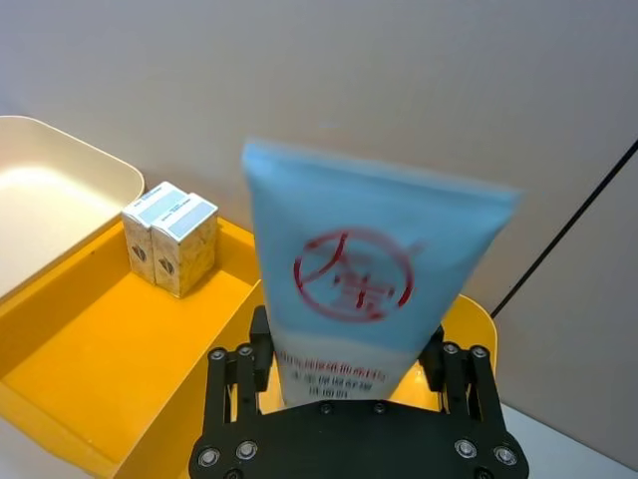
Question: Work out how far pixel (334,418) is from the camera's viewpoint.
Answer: The camera is 0.117 metres from pixel (334,418).

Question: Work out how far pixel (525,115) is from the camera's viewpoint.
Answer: The camera is 0.244 metres from pixel (525,115).

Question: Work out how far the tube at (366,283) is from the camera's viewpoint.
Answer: The camera is 0.110 metres from the tube at (366,283).

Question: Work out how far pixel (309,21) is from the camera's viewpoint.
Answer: The camera is 0.269 metres from pixel (309,21).

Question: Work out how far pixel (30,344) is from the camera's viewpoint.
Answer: The camera is 0.358 metres from pixel (30,344).

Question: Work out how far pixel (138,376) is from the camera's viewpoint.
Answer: The camera is 0.373 metres from pixel (138,376).

